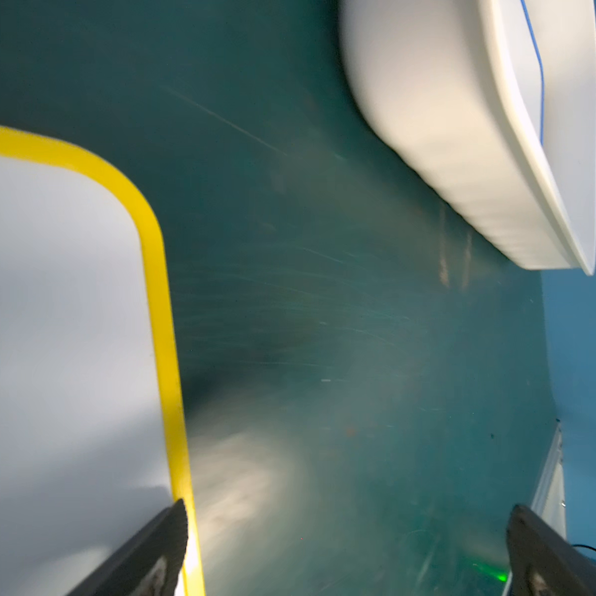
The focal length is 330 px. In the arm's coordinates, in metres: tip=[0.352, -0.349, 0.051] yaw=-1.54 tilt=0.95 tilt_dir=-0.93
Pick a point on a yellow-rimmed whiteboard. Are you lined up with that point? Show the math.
Yellow-rimmed whiteboard: pixel (31, 450)
Where the gripper would land if it went straight down: (266, 469)
Offset right in the picture: about -0.062 m
Offset up in the picture: about 0.023 m
Picture right, in the arm's axes = (cos(yaw), sin(yaw)) = (cos(-1.54), sin(-1.54)) = (0.031, -1.000)
Picture up, in the arm's axes = (-sin(yaw), cos(yaw)) = (1.000, 0.031)
Move = offset right * picture right + offset up * picture up = -0.062 * (0.031, -1.000) + 0.023 * (1.000, 0.031) = (0.021, 0.063) m
Target = tip + move = (0.352, -0.349) + (0.021, 0.063) = (0.373, -0.286) m
Distance to move = sqrt(0.021^2 + 0.063^2) = 0.066 m
Lined up (within 0.02 m)? 0.066 >= 0.02, so no
